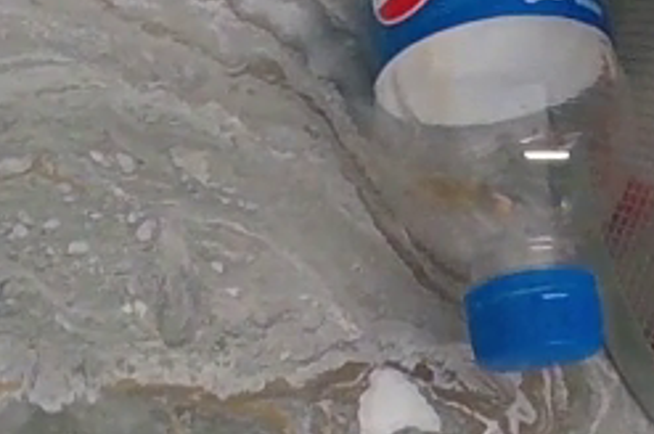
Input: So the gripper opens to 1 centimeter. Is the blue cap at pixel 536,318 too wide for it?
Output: yes
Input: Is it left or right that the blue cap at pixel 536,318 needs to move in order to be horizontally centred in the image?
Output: left
